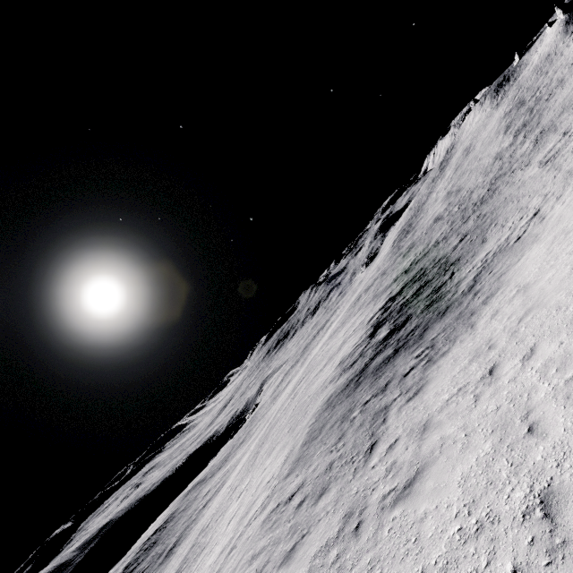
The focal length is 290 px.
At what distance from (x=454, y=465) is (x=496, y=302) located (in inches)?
300

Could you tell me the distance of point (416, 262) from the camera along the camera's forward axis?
113 ft

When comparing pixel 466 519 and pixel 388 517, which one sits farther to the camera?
pixel 388 517

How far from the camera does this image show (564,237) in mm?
10039

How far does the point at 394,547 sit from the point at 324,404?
1234cm

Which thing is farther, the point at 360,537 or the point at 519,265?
the point at 519,265

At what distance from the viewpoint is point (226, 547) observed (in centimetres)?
1378

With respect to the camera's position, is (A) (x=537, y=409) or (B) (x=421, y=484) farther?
(B) (x=421, y=484)

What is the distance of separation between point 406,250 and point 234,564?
4942 cm

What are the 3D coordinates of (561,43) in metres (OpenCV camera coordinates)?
(51.38, -45.36, 53.47)

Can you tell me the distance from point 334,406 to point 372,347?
17.9 feet

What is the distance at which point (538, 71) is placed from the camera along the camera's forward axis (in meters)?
56.7

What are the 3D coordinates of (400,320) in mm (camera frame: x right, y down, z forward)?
(7863, 2313, 19734)

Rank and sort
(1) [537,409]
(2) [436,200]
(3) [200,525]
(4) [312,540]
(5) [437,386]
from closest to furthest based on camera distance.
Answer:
1. (1) [537,409]
2. (4) [312,540]
3. (5) [437,386]
4. (3) [200,525]
5. (2) [436,200]

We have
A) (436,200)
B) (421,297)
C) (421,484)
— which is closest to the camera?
(421,484)

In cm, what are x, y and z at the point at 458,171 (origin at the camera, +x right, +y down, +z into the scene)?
(4079, -2723, 6781)

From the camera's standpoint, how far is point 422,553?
4.33m

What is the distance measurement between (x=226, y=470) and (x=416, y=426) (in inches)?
2052

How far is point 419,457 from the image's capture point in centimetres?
655

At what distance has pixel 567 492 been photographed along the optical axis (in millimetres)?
3332

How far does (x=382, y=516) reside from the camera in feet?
19.3

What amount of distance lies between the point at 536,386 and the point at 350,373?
525 inches

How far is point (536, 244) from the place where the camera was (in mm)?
12305
